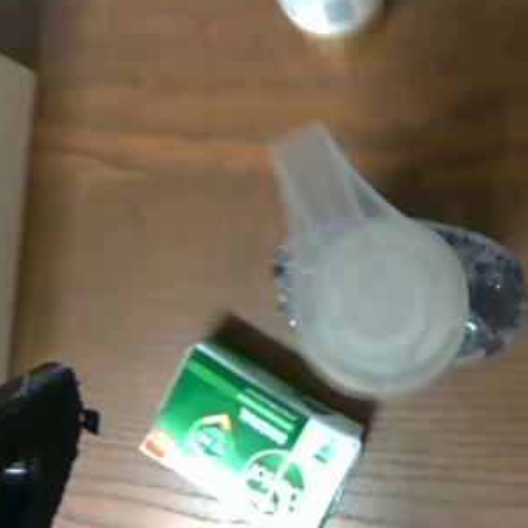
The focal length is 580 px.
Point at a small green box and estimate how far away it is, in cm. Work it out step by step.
Location: (244, 437)
Edges: (168, 393), (337, 492)
Span in the image = sqrt((337 - 168)**2 + (492 - 393)**2) = 196 px
Actual span ~ 8.6 cm
Distance = focal length * actual span / span in the image = 580 * 8.6 / 196 = 25.4 cm
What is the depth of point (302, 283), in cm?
11.6
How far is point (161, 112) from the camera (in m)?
0.302
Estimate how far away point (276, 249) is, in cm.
28.4
